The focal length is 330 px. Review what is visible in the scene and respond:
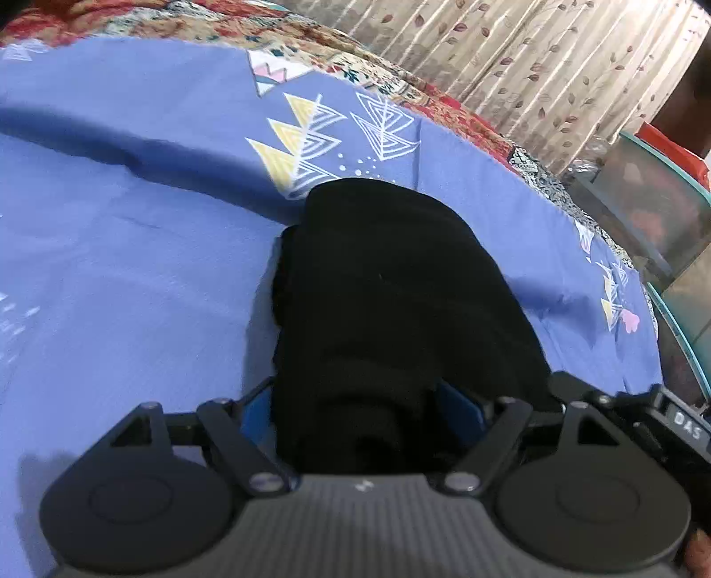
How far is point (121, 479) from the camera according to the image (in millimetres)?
49

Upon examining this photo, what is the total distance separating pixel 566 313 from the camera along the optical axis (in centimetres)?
43.0

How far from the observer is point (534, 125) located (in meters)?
0.952

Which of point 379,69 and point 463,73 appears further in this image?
point 463,73

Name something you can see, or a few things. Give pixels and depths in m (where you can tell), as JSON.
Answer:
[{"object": "blue sheet", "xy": [133, 266], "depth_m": 0.170}, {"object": "pants", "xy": [391, 311]}]

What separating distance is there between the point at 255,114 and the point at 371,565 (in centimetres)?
33.2

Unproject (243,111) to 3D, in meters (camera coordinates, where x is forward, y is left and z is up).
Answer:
(0.258, 0.115, 0.183)

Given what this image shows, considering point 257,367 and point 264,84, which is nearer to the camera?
point 257,367

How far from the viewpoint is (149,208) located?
0.204 meters

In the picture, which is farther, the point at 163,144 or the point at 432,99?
the point at 432,99

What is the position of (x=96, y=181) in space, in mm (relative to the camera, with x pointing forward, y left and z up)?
(188, 218, 101)

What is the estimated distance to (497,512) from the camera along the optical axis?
5.0 centimetres

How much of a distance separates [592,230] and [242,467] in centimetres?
73.8

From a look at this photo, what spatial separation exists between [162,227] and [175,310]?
7.5 cm

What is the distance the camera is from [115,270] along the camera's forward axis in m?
0.161

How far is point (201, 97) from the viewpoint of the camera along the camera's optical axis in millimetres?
241

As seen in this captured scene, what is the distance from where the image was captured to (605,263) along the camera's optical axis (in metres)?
0.515

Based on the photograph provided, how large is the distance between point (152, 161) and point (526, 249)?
42.5 cm
